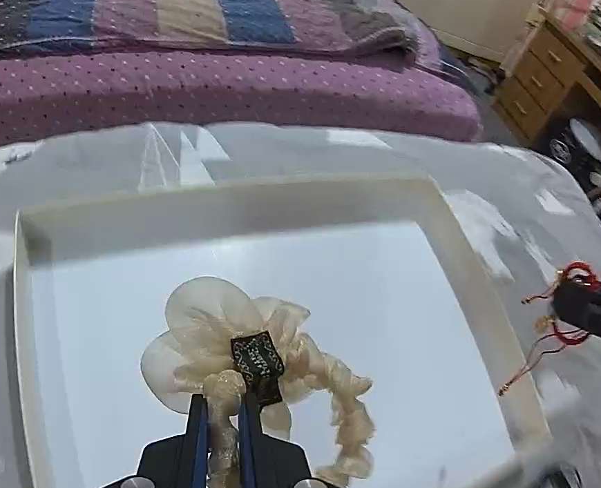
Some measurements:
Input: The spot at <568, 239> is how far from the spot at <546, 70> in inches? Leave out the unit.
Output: 81.1
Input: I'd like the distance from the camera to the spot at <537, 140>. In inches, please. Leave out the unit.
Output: 82.8
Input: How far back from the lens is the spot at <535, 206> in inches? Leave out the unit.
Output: 18.2
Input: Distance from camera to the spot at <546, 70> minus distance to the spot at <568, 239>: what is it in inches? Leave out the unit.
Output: 58.3
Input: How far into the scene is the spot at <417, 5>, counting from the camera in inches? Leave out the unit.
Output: 89.9
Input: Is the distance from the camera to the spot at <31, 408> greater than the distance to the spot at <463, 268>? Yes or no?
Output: no
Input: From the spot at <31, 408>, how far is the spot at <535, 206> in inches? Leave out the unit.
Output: 20.8
